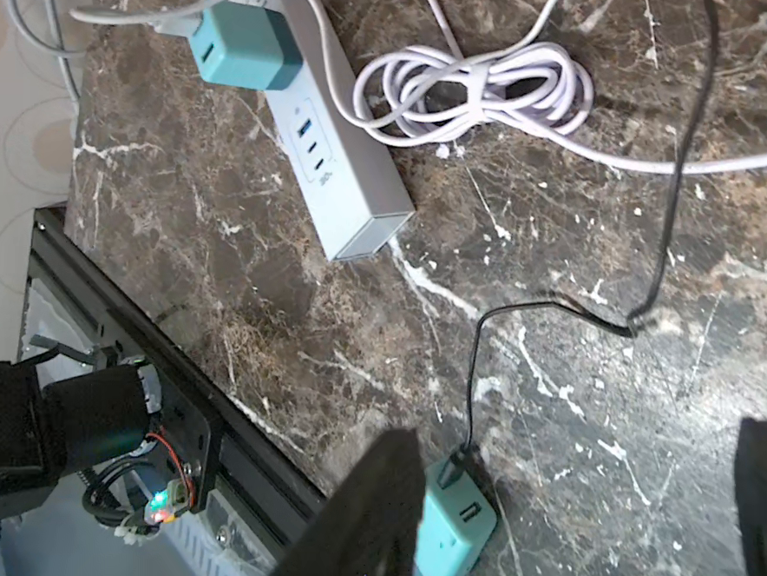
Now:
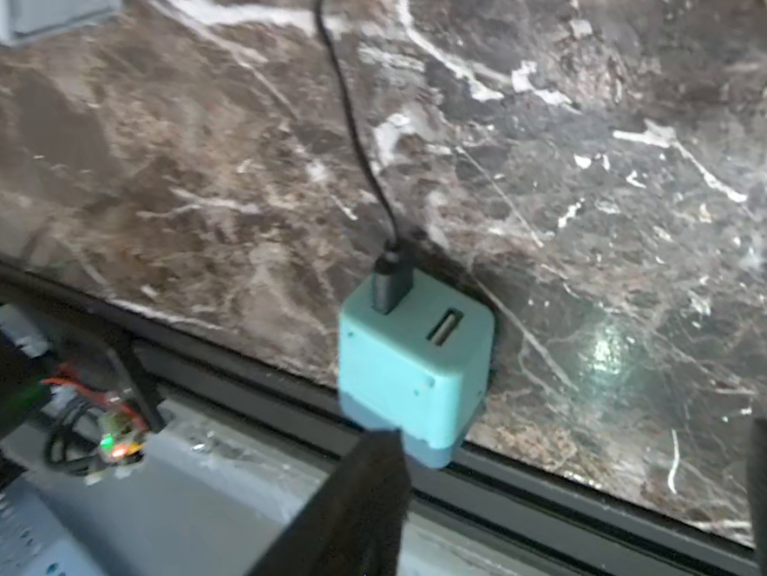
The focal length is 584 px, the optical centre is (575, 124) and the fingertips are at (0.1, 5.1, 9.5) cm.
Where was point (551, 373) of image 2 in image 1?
[514, 574]
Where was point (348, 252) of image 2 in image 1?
[425, 439]
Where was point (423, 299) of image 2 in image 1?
[463, 489]
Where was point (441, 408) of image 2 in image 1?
[449, 563]
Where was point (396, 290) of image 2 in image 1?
[453, 476]
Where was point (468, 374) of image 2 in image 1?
[472, 548]
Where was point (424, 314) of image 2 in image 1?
[461, 499]
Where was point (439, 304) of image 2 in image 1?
[470, 496]
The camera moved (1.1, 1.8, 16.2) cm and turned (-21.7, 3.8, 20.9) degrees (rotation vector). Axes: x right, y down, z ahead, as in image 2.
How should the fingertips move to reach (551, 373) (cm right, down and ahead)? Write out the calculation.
In image 1: (514, 574)
Lens distortion: small, but non-square pixels can throw off triangulation
Estimated depth ≈ 17.8 cm
Right of the camera ≈ -0.7 cm
Down from the camera ≈ 7.1 cm
Offset = (right, down, depth) - fingertips = (-0.7, 7.1, 17.8) - (0.1, 5.1, 9.5) = (-0.8, 2.0, 8.3) cm
Is that point where the fingertips would close? no
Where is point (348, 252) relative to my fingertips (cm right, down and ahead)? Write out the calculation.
In image 1: (425, 439)
Lens distortion: small, but non-square pixels can throw off triangulation
Estimated depth ≈ 19.4 cm
Right of the camera ≈ -7.6 cm
Down from the camera ≈ 4.0 cm
Offset = (right, down, depth) - fingertips = (-7.6, 4.0, 19.4) - (0.1, 5.1, 9.5) = (-7.7, -1.1, 9.9) cm
Is that point where the fingertips would close? no
